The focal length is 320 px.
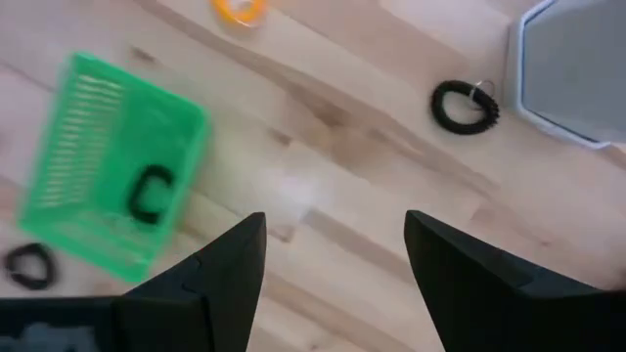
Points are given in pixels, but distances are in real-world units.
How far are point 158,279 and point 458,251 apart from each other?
0.066 meters

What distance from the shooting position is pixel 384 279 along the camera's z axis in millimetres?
295

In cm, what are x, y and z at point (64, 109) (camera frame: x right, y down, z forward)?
(-17.8, -4.7, 22.7)

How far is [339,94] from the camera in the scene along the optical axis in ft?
0.893

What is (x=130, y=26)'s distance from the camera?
10.89 inches

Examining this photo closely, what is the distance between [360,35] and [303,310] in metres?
0.253

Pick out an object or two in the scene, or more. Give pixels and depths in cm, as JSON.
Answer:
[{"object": "basket", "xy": [111, 167], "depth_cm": 29.0}]

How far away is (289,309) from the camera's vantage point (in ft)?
1.002

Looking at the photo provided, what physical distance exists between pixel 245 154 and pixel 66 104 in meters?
0.136

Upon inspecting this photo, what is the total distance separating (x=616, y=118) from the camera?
0.211m

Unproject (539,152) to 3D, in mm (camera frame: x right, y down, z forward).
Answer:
(196, -19, 271)

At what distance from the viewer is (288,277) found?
300 millimetres

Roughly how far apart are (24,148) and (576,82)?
47.2 cm

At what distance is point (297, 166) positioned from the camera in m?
0.284

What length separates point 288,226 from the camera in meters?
0.293

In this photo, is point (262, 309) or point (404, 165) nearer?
point (404, 165)

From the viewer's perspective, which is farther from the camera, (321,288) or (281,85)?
(321,288)
